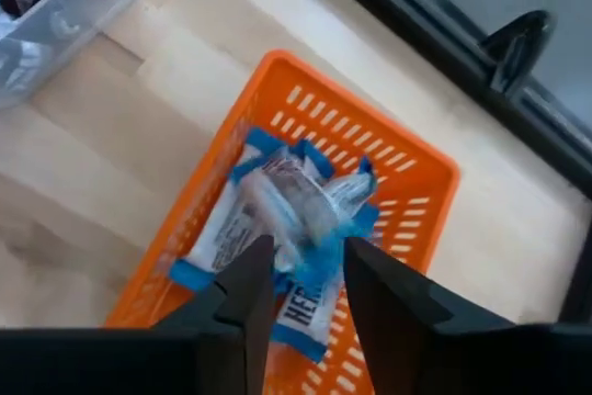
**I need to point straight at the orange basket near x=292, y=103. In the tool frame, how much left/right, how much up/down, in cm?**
left by 0.7, up by 3.5

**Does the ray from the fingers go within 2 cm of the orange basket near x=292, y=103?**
nope

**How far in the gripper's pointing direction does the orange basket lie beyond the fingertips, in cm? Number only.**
9.3

